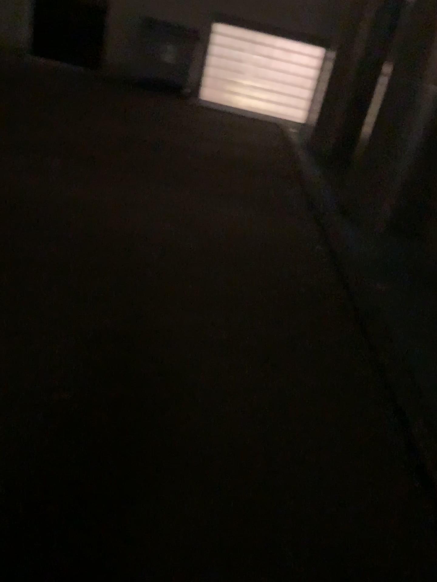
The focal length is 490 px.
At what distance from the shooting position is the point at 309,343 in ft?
8.96

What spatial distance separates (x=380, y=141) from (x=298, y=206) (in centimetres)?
98

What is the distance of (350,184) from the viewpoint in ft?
16.1

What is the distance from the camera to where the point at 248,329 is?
275cm

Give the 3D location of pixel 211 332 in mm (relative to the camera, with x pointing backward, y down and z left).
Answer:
(-2666, 258, 33)

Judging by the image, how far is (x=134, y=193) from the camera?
4.47m

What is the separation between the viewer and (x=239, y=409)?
2.15m

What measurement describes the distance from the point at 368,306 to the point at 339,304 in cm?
20

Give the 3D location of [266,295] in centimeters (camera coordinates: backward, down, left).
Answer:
(-316, 7, -31)

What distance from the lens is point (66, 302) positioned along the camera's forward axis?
2.67 metres

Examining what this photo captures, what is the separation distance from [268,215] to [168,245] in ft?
4.38

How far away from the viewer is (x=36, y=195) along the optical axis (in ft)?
13.1

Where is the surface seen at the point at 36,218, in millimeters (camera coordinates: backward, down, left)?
(-3596, -489, 1334)

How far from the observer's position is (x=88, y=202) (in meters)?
4.06

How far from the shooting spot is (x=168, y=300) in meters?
2.89
